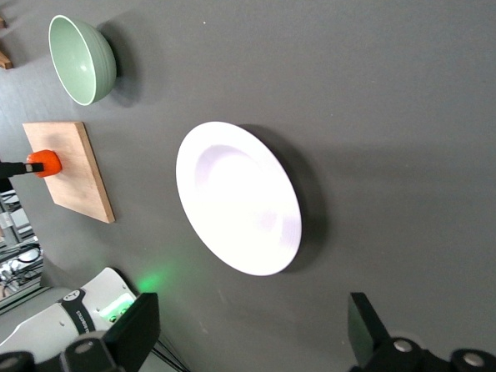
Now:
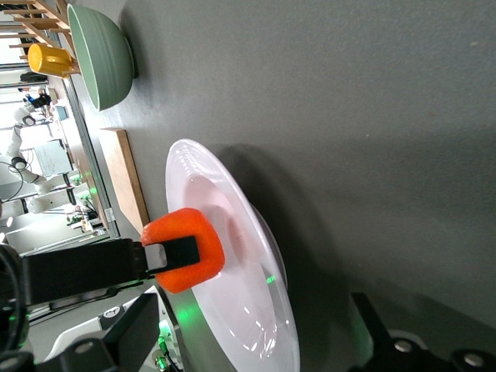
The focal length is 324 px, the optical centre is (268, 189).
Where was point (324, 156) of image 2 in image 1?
[304, 125]
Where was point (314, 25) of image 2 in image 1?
[300, 64]
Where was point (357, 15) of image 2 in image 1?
[322, 63]
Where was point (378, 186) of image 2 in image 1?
[333, 136]
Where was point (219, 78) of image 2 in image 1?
[227, 84]
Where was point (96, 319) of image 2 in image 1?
[57, 304]
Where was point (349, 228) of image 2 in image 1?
[318, 159]
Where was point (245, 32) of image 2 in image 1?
[253, 60]
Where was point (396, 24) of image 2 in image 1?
[340, 70]
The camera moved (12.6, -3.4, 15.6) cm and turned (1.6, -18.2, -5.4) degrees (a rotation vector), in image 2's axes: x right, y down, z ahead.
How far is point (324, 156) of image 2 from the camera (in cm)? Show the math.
Same point in image 1: (304, 125)
Lens distortion: small
Corrected for the turn = (304, 125) rotated by (-1.6, 18.2, 5.4) degrees = (422, 138)
Shift in x = 422 - 324 = 98 px
Pixels from centre = 422 - 268 = 154 px
Depth = (focal length × move right - pixels from centre × move ahead) / shift = (324 × 12.6 - 154 × 15.6) / 98 = (4082.4 - 2402.4) / 98 = 1680 / 98 = 17.1 cm
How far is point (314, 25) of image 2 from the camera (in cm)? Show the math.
Same point in image 1: (300, 64)
Lens distortion: small
Corrected for the turn = (300, 64) rotated by (-1.6, 18.2, 5.4) degrees = (423, 72)
Shift in x = 423 - 314 = 109 px
Pixels from centre = 423 - 268 = 155 px
Depth = (focal length × move right - pixels from centre × move ahead) / shift = (324 × 12.6 - 155 × 15.6) / 109 = (4082.4 - 2418) / 109 = 1664.4 / 109 = 15.3 cm
